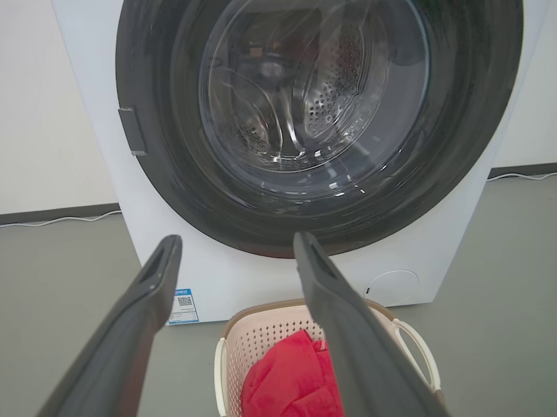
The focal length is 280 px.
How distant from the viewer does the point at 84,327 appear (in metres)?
0.675

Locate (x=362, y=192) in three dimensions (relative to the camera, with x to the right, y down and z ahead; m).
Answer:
(0.139, -0.026, 0.495)

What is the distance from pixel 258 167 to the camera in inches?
18.90

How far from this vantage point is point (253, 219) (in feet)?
1.596

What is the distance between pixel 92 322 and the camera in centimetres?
68.4

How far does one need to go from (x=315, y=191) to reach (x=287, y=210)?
0.186 feet

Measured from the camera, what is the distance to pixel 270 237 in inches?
19.66

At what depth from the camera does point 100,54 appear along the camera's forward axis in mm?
361

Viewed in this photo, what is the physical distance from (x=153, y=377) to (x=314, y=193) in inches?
19.79

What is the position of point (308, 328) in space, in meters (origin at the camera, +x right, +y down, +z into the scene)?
(0.061, 0.244, 0.579)

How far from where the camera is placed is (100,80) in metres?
0.376

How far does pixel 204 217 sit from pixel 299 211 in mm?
161

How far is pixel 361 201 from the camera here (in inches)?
19.55

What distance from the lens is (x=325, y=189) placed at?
0.497 metres

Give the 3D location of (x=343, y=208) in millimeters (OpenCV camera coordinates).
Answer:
(108, 1, 499)
